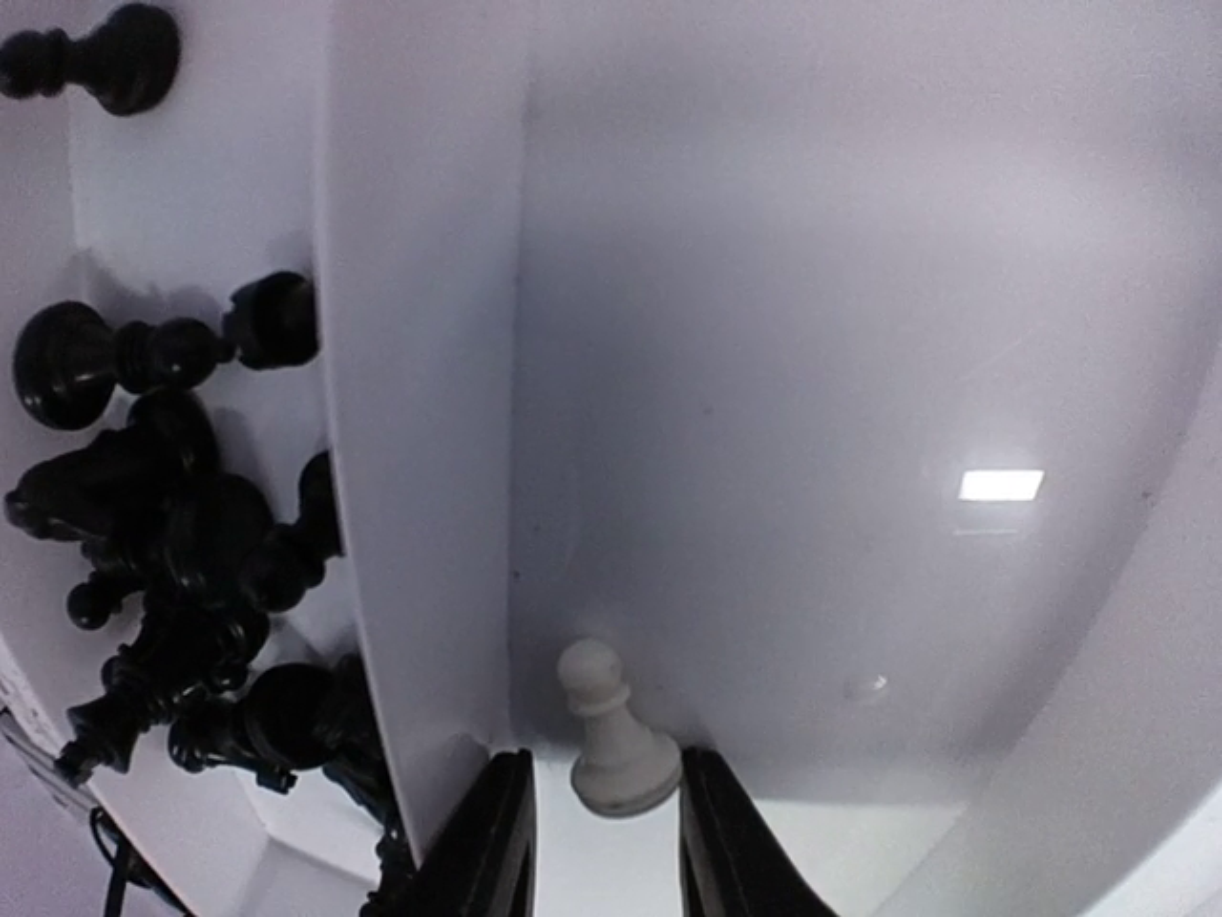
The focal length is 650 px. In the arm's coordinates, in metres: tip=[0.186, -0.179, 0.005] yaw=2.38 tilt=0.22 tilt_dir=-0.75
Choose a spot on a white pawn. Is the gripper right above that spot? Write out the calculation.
White pawn: pixel (631, 765)
Going straight down, the gripper lands at: (607, 779)
Offset right in the picture ≈ 0.005 m
Offset up in the picture ≈ 0.011 m
Picture right, in the arm's axes = (cos(yaw), sin(yaw)) = (cos(2.38), sin(2.38)) = (-0.724, 0.690)
Picture up, in the arm's axes = (-sin(yaw), cos(yaw)) = (-0.690, -0.724)
Move = offset right × picture right + offset up × picture up = 0.005 × (-0.724, 0.690) + 0.011 × (-0.690, -0.724) = (-0.011, -0.005) m
Target = tip + move = (0.186, -0.179) + (-0.011, -0.005) = (0.175, -0.184) m
Distance to move = √((-0.011)² + (-0.005)²) = 0.012 m
Lined up (within 0.02 m)? 0.012 < 0.02, so yes
